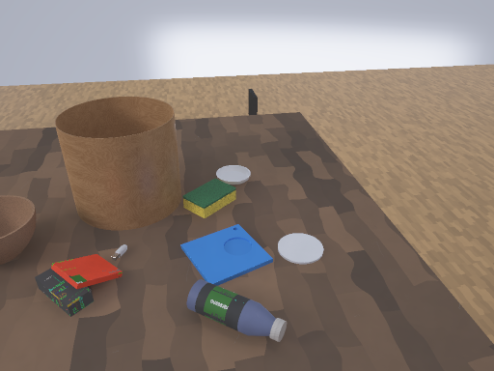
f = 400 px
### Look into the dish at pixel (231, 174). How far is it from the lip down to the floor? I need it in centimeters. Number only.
1.2

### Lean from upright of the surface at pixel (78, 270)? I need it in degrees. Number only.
68

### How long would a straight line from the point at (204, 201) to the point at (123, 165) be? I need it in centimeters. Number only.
18.5

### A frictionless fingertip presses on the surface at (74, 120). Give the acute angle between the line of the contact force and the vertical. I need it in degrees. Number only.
90

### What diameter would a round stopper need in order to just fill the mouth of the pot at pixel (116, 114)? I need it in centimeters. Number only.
22.4

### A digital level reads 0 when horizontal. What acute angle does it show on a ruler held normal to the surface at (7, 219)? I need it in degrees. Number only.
31

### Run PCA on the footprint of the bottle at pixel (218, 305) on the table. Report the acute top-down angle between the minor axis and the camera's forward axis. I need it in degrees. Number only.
28

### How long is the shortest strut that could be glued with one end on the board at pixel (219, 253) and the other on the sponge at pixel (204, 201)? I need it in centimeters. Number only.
6.1

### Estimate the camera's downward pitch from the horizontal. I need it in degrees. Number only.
31

